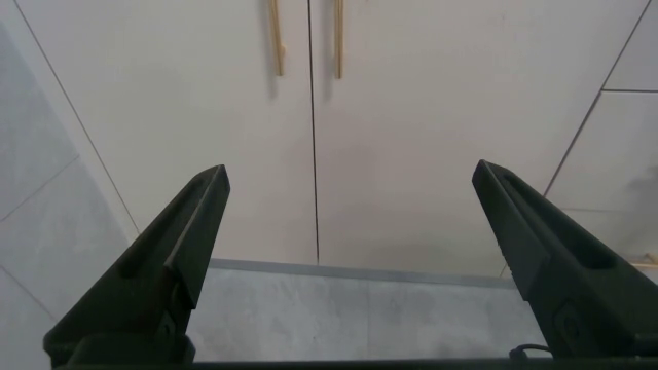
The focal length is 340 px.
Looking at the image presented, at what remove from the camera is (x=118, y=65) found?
18.88 inches

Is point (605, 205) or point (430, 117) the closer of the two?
point (430, 117)

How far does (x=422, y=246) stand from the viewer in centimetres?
66.8

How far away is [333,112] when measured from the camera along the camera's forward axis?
496 mm

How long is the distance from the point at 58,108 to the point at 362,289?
70.6 centimetres

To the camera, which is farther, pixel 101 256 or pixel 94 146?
pixel 101 256

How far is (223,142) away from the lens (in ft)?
1.80

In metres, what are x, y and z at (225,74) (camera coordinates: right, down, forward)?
(-0.146, -0.167, 0.473)

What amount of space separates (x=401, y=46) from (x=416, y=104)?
0.09 m

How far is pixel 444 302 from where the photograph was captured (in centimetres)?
78.0

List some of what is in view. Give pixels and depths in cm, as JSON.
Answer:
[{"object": "double cabinet doors", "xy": [411, 124], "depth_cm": 49.8}]

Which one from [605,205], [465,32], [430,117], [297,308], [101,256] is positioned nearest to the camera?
[465,32]

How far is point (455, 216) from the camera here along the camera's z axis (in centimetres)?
60.8

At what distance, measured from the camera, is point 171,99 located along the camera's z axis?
1.662 feet

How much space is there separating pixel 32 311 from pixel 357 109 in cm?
62.1

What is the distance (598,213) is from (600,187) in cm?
6.4

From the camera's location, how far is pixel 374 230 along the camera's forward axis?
65.0 cm

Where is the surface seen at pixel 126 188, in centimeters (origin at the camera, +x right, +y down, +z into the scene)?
(-38.9, -0.3, 63.6)
